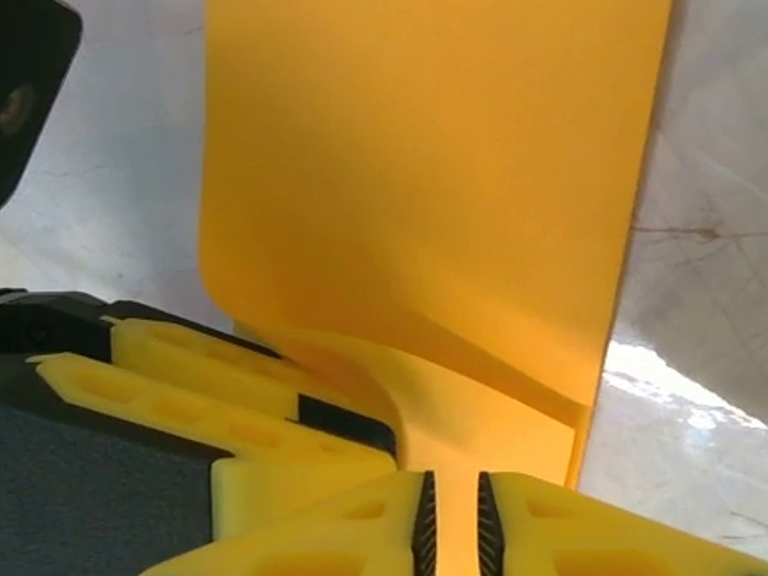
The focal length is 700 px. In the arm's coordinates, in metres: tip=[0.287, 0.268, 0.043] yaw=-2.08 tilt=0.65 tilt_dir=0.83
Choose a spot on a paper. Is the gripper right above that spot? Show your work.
Paper: at (436, 85)
Where the gripper would land: (570, 402)
Gap right in the picture ≈ -0.027 m
Gap up in the picture ≈ 0.052 m
Picture right, in the arm's axes = (cos(yaw), sin(yaw)) = (cos(-2.08), sin(-2.08)) = (-0.487, -0.873)
Picture up, in the arm's axes = (-sin(yaw), cos(yaw)) = (0.873, -0.487)
Move = gap right × picture right + gap up × picture up = -0.027 × (-0.487, -0.873) + 0.052 × (0.873, -0.487) = (0.059, -0.002) m
Goal = tip + move = (0.287, 0.268) + (0.059, -0.002) = (0.346, 0.266) m
Distance to move = √(0.059² + (-0.002)²) = 0.059 m
Lined up (within 0.02 m)? 0.059 ≥ 0.02, so no
